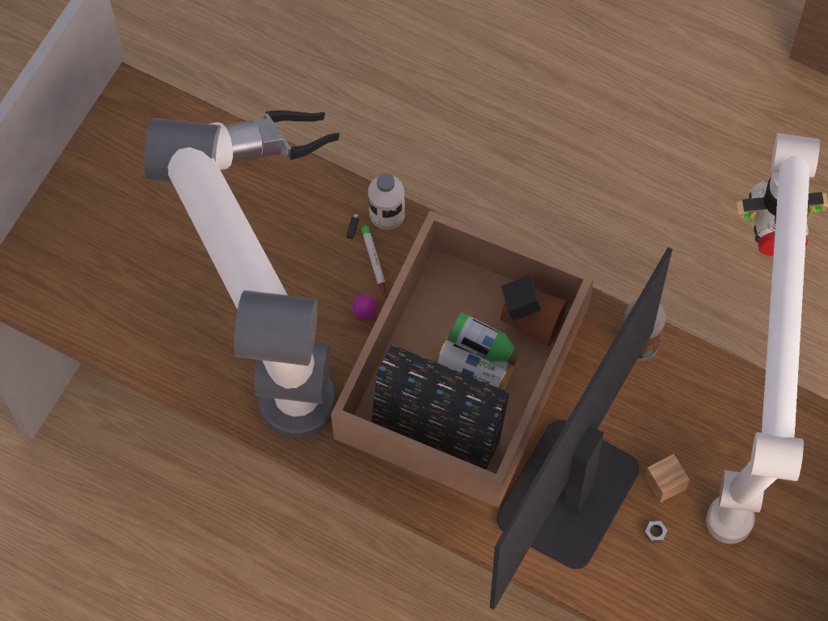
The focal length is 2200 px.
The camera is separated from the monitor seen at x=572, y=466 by 343cm.
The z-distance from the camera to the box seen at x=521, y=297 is 365cm.
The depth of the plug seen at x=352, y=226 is 383cm.
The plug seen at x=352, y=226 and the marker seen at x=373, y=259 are 7cm apart.
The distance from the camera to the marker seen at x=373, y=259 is 380cm.
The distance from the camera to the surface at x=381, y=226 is 383cm.
